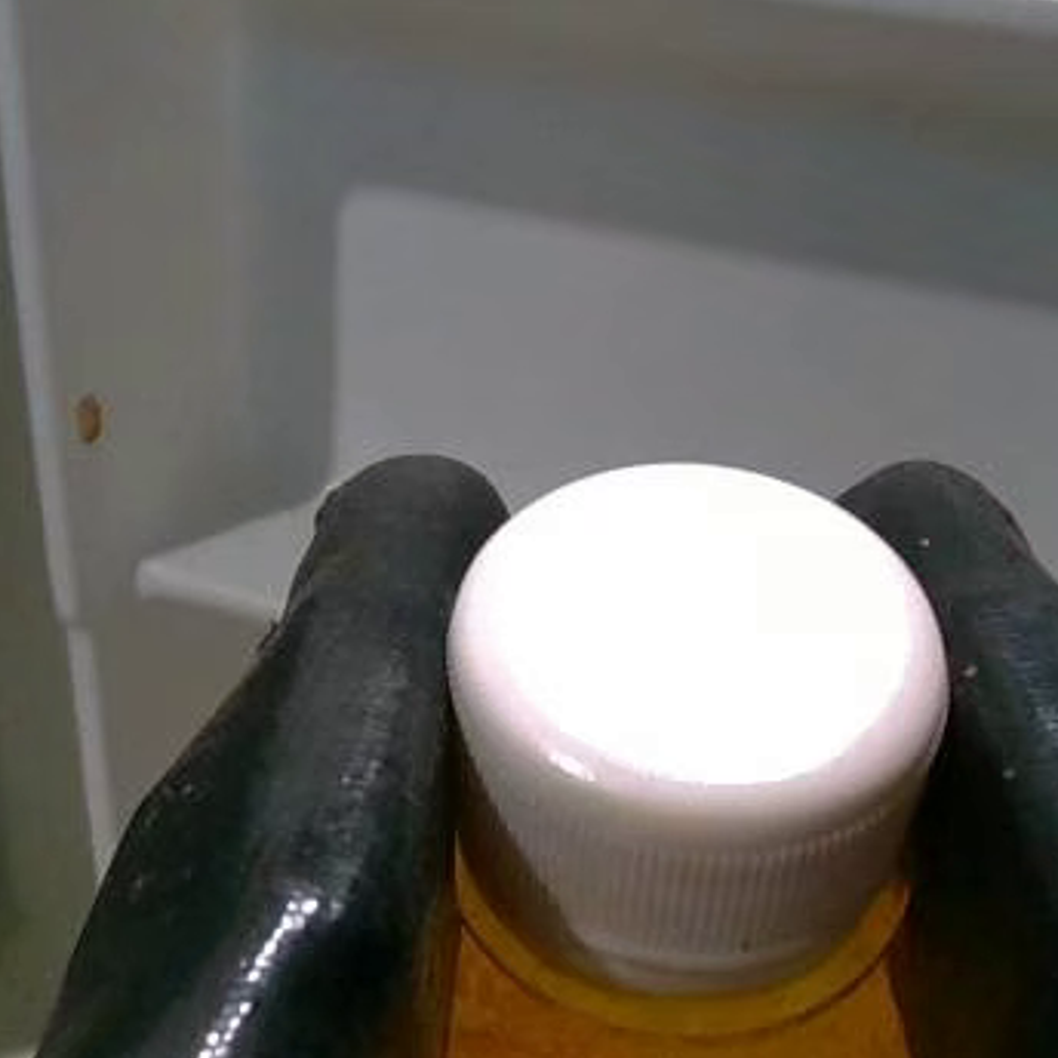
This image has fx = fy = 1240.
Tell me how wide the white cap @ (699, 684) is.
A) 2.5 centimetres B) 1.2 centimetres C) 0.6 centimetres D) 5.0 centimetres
A
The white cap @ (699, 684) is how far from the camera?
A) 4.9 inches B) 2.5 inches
B
